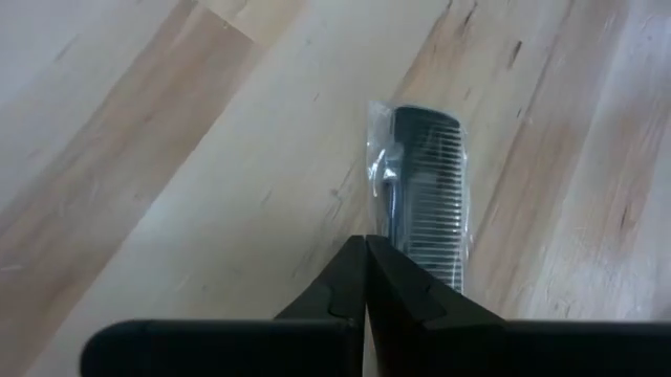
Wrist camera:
Question: 6 centimetres: is the spot at pixel (19, 134) farther than that from the camera? True or false?
Answer: true

Question: Which is the more distant of the spot at pixel (189, 290) and the spot at pixel (533, 217)?
Answer: spot at pixel (533, 217)

Question: The spot at pixel (592, 154) and the spot at pixel (19, 134): distance (cm)?
Answer: 21.1

Question: Is the spot at pixel (469, 79) located more distant from the camera compared to the spot at pixel (632, 186)? True or false?
Answer: false

Question: Can you tell me which is farther away, the spot at pixel (592, 154) or the spot at pixel (264, 41)?
Answer: spot at pixel (592, 154)

Question: What is the direct line distance between the spot at pixel (632, 186) and the spot at pixel (469, 79) (cm)?
Answer: 9.9

